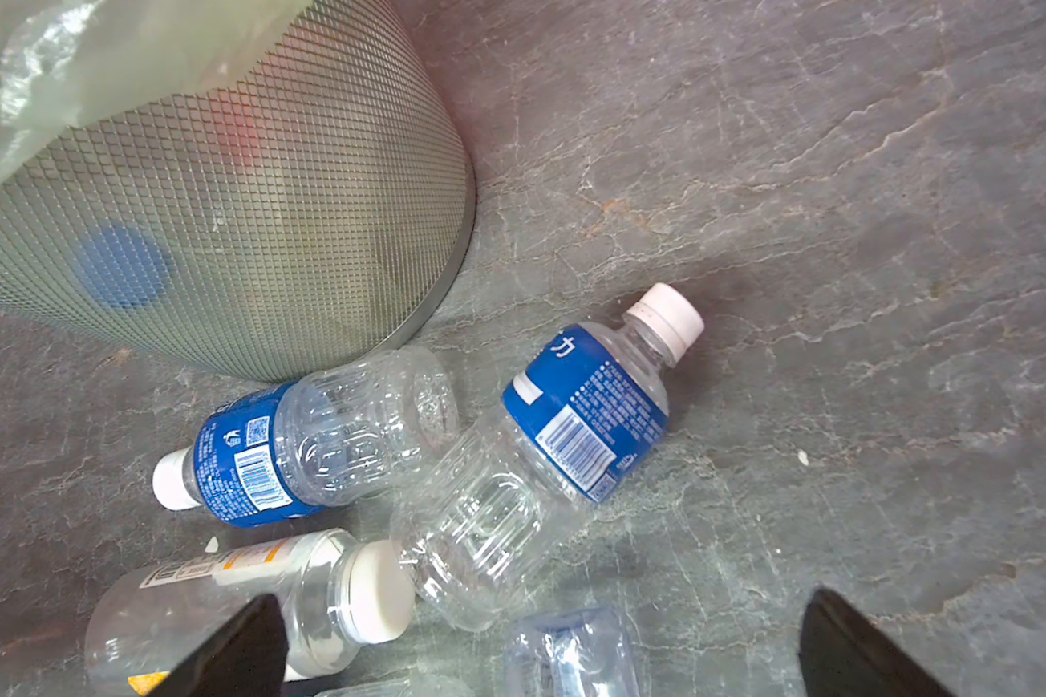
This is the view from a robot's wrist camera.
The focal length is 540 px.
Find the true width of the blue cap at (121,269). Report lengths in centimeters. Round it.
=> approximately 4 centimeters
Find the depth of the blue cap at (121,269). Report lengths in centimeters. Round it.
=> approximately 21 centimeters
